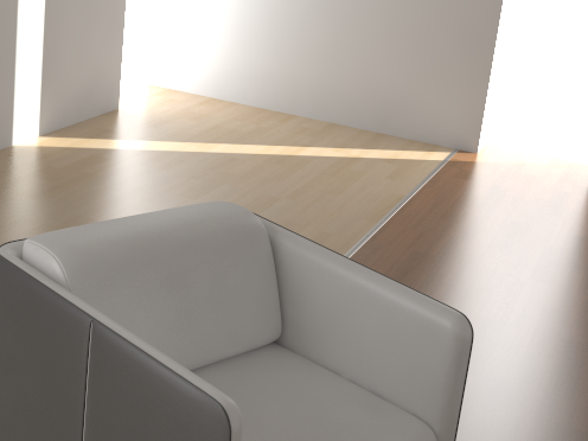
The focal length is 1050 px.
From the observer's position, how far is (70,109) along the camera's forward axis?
595 centimetres

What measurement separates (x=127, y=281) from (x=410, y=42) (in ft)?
13.7

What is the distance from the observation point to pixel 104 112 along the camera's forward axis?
6.31m

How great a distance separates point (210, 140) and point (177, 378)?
13.2 ft

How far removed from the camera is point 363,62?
6528 mm

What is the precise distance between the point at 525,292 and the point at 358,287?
192cm

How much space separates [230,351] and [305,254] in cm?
32

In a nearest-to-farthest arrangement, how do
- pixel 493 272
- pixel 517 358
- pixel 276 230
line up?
pixel 276 230 < pixel 517 358 < pixel 493 272

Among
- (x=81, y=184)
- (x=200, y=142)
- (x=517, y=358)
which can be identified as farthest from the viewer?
(x=200, y=142)

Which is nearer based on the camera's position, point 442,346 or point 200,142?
point 442,346

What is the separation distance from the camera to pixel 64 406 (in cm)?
239

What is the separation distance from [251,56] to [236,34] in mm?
170

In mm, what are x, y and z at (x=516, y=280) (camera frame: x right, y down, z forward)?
(961, 259, 4513)

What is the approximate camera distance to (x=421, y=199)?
5.43 metres

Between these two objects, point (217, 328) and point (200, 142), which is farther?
point (200, 142)

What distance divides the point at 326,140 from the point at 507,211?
1.36 meters

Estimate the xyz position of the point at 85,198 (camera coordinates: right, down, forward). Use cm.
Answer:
(-95, -10, 489)

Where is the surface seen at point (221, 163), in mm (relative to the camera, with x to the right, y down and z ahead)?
(-387, -309, 5638)

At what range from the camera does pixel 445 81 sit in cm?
637

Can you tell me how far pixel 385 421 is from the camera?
2534 mm

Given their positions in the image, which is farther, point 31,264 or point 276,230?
point 276,230

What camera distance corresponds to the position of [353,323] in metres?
2.70

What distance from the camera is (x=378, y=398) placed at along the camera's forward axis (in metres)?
2.65
